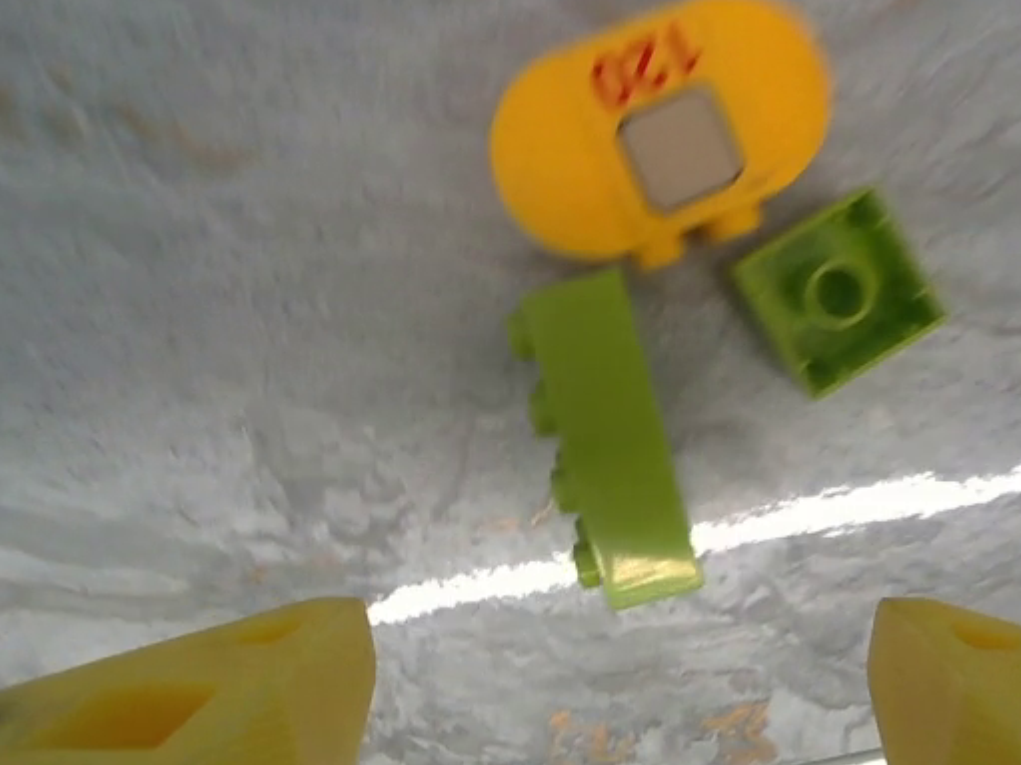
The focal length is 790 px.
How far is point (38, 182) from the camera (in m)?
0.171
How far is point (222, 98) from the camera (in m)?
0.169
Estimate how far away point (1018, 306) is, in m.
0.177
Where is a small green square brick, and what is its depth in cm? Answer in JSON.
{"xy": [836, 290], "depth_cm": 15.7}
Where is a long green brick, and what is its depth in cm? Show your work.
Pixel: (604, 436)
Edges: (561, 285), (645, 602)
Size in the image = √((645 − 561)² + (602 − 285)²) = 328 px
Real size ≈ 6.2 cm
Distance = focal length × real size ÷ size in the image = 790 × 6.2 ÷ 328 = 14.9 cm
